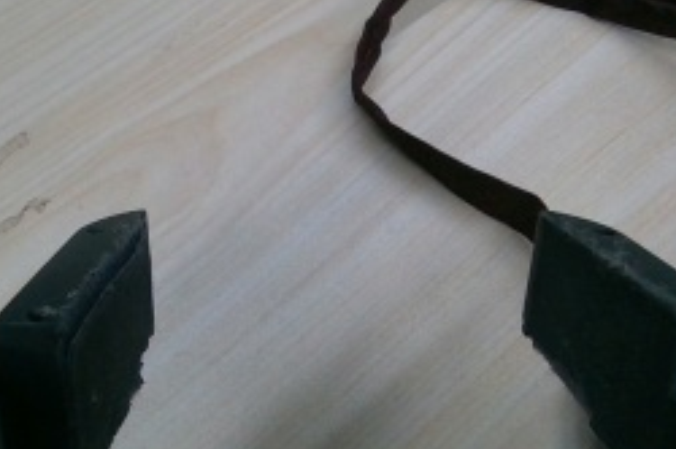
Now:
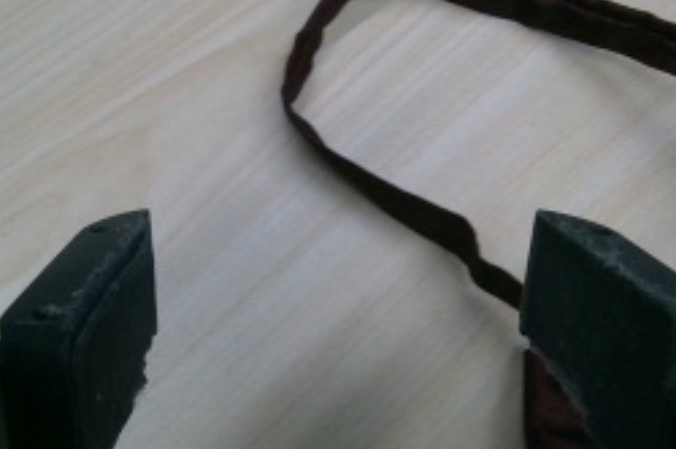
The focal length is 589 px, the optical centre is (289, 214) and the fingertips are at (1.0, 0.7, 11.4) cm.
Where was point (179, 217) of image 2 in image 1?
[249, 195]
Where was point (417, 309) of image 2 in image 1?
[486, 286]
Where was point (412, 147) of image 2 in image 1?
[479, 131]
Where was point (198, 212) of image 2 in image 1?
[268, 190]
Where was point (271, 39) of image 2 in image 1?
[340, 26]
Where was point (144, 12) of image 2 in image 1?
[215, 0]
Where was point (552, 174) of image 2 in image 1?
[621, 159]
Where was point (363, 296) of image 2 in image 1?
[431, 273]
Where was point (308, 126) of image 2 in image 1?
[377, 108]
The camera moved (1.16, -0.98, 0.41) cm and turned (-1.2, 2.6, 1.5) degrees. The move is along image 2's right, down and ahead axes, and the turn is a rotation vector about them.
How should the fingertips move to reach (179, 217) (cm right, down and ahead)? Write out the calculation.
In image 1: (249, 195)
Lens distortion: small
Without the rotation = (249, 195) rotated by (1.2, -2.6, -1.5) degrees = (221, 184)
Parallax in x = 221 - 179 = 42 px
Pixels from centre = 221 - 289 = -68 px
Depth = (focal length * move right - pixels from centre * move ahead) / parallax = (589 * 1.16 - (-68) * 0.41) / 42 = (683.24 - (-27.88)) / 42 = 711.12 / 42 = 16.9 cm
Right of the camera = (x - centre x) * depth / focal length = (179 - 289) * 16.9 / 589 = -3.2 cm
Down from the camera = (y - centre y) * depth / focal length = (217 - 214) * 16.9 / 589 = 0.1 cm
From the fingertips = (right, down, depth) - fingertips = (-3.2, 0.1, 16.9) - (1.0, 0.7, 11.4) = (-4.2, -0.6, 5.5) cm
Between the fingers? no
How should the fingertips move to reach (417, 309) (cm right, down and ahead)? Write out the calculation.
In image 1: (486, 286)
Lens distortion: small
Without the rotation = (486, 286) rotated by (1.2, -2.6, -1.5) degrees = (458, 268)
Parallax in x = 458 - 417 = 41 px
Pixels from centre = 458 - 289 = 169 px
Depth = (focal length * move right - pixels from centre * move ahead) / parallax = (589 * 1.16 - 169 * 0.41) / 41 = (683.24 - 69.29) / 41 = 613.95 / 41 = 15.0 cm
Right of the camera = (x - centre x) * depth / focal length = (417 - 289) * 15.0 / 589 = 3.3 cm
Down from the camera = (y - centre y) * depth / focal length = (309 - 214) * 15.0 / 589 = 2.4 cm
From the fingertips = (right, down, depth) - fingertips = (3.3, 2.4, 15.0) - (1.0, 0.7, 11.4) = (2.3, 1.7, 3.6) cm
Between the fingers? no
